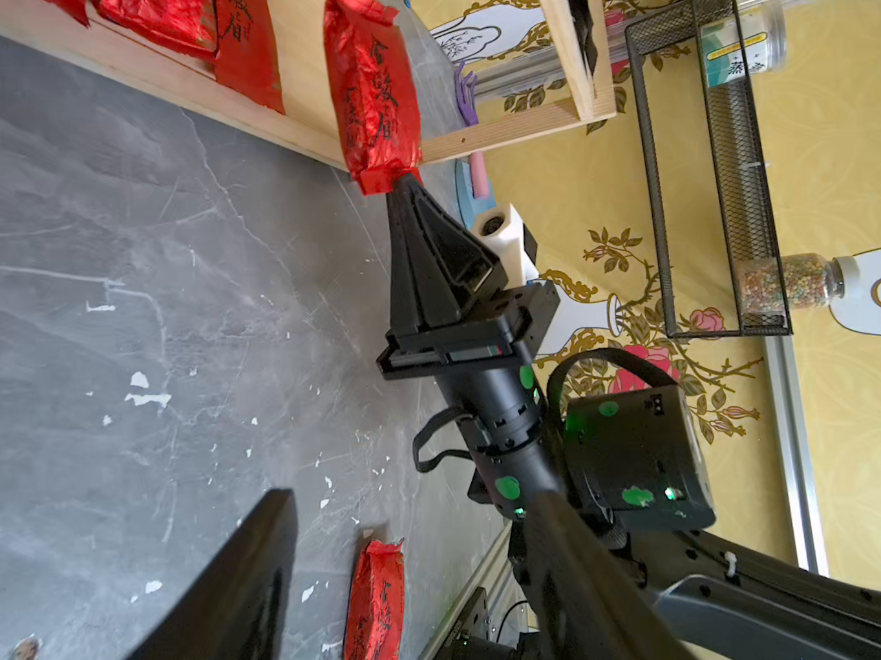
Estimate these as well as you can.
[request] Moving forward 8.5 centimetres along where it's aimed, does the hand stay short of the red tea bag seen at column 364, row 47?
[reply] Yes.
[request] Ignoring left-right and up-down, how far ahead of the fingers along the approach axis is the red foil packet seen at column 248, row 72 (centimetres)?
[reply] Around 22.5 centimetres.
[request] Can you confirm the red tea bag seen at column 364, row 47 lies to the right of the end effector?
[reply] No.
[request] sideways offset the red foil packet seen at column 248, row 72 vs gripper
I need it in centimetres.
[reply] 9.5 centimetres left.
[request] In the wrist cam view, is the red foil packet seen at column 248, row 72 up or down from where the gripper points, and by how much (centimetres)?
[reply] 6.9 centimetres up.
[request] I'm the arm. In my wrist camera, how far is the red tea bag seen at column 364, row 47 above or below where I'm pointing (centimetres)?
[reply] 8.3 centimetres up.
